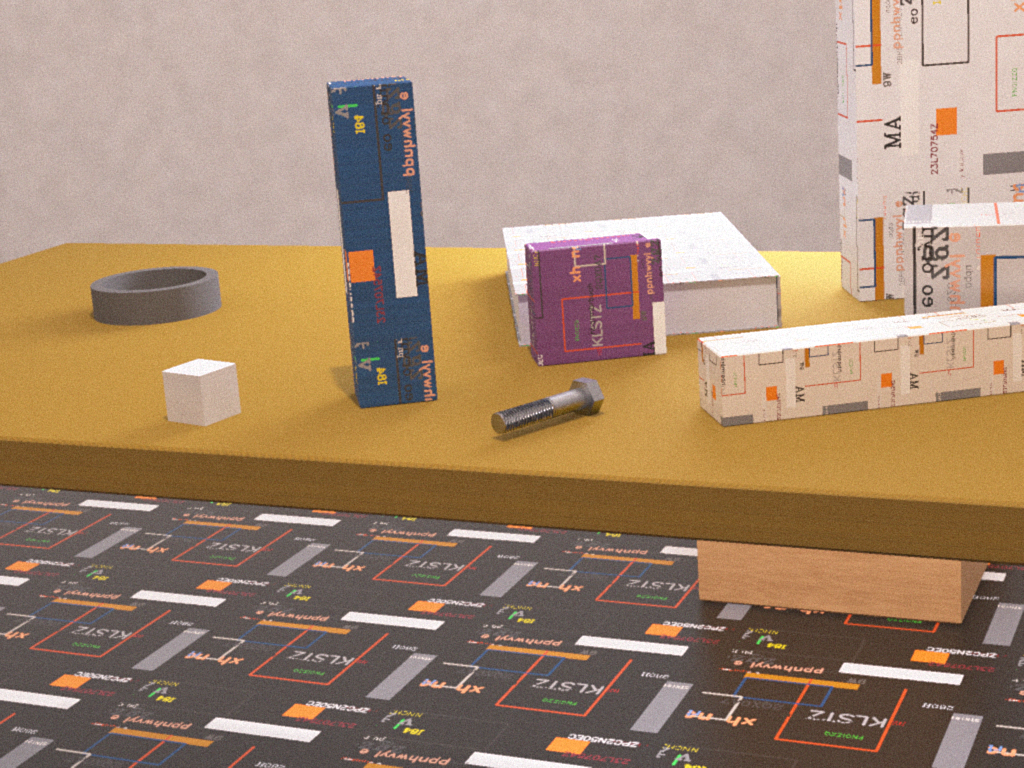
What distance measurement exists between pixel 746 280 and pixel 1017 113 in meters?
0.215

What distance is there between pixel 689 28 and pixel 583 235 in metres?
3.283

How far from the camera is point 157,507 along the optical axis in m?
3.058

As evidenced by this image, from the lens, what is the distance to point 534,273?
1073 millimetres

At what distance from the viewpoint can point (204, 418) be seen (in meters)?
1.007

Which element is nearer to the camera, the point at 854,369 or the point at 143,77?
the point at 854,369

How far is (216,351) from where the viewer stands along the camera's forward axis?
118.5cm

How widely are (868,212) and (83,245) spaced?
765 mm

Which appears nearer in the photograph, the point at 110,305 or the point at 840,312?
the point at 840,312

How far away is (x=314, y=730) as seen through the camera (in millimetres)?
2173

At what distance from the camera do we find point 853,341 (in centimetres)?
94.0

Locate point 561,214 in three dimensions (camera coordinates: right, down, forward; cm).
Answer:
(12.6, -43.2, 458.1)

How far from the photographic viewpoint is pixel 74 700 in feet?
7.566

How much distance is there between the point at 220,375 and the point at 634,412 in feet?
0.770

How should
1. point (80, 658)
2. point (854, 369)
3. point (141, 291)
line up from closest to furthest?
point (854, 369) → point (141, 291) → point (80, 658)

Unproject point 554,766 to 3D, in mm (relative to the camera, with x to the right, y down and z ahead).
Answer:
(48, 434, 2041)

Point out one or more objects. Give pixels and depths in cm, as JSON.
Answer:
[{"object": "cube", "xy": [201, 392], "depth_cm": 100.3}]

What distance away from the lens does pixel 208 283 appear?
1300 millimetres
